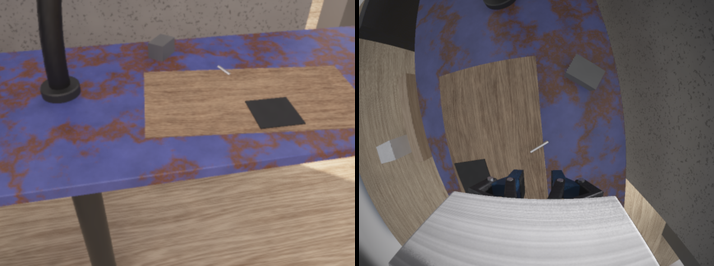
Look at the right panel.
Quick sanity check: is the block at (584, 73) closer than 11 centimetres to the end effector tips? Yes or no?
No
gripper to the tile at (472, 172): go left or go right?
Left
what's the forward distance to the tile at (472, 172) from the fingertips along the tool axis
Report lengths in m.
0.216 metres
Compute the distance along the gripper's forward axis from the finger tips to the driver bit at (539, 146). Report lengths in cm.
21.4 centimetres
